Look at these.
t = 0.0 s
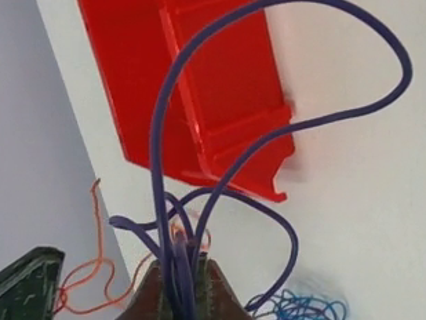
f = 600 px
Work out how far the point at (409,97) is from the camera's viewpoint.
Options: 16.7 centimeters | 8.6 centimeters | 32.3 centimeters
32.3 centimeters
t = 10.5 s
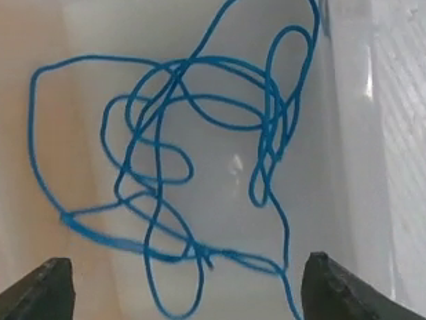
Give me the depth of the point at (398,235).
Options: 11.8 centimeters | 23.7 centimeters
23.7 centimeters
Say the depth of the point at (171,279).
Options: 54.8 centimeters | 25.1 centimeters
25.1 centimeters
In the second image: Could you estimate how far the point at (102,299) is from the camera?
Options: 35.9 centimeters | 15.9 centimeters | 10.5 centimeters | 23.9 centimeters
23.9 centimeters
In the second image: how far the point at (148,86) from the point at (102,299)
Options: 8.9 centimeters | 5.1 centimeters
8.9 centimeters
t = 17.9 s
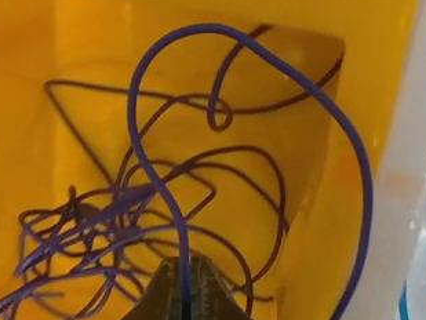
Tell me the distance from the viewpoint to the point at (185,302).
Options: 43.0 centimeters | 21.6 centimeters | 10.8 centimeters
10.8 centimeters
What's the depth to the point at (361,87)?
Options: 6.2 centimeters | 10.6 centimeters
10.6 centimeters
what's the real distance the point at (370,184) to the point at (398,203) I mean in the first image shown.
2.2 centimeters
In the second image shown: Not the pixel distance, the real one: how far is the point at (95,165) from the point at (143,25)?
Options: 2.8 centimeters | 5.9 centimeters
5.9 centimeters
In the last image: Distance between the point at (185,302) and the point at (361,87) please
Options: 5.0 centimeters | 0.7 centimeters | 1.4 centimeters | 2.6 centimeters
5.0 centimeters
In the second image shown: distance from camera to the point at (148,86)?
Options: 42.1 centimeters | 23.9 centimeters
23.9 centimeters
